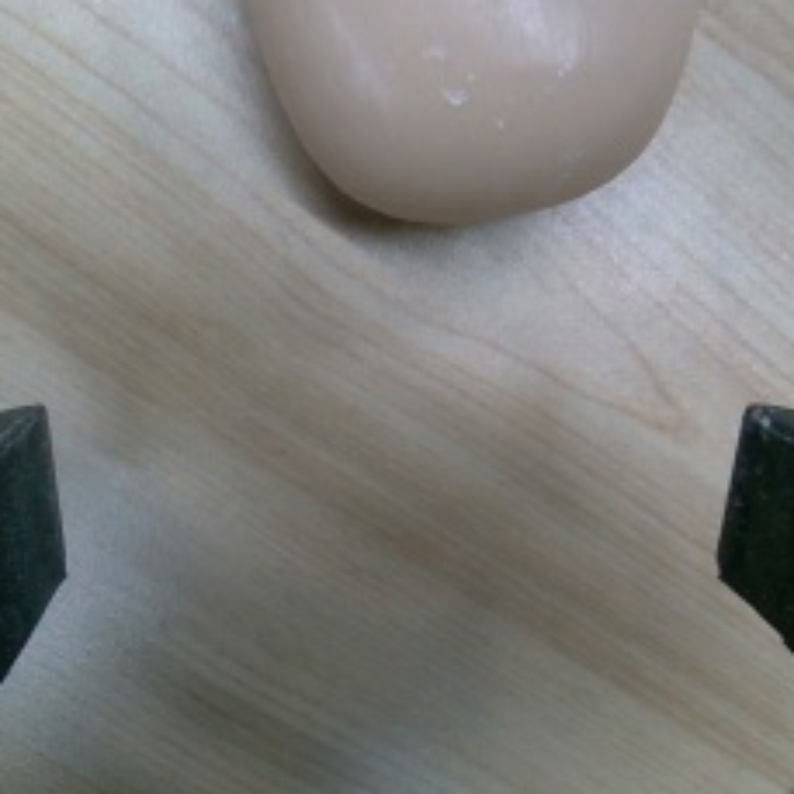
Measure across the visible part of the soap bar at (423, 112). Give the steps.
True span ~ 4.6 cm
Edge pixels: (286, 112), (663, 112)
Span in pixels = 663 - 286 = 377 px
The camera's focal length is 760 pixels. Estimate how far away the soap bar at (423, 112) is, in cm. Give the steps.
Distance = focal length * true span / span in pixels = 760 * 4.6 / 377 = 9.3 cm
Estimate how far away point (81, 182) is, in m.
0.106
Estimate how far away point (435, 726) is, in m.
0.125
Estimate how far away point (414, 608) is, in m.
0.121
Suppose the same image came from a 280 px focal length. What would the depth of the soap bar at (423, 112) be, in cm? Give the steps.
Distance = focal length * true span / span in pixels = 280 * 4.6 / 377 = 3.4 cm
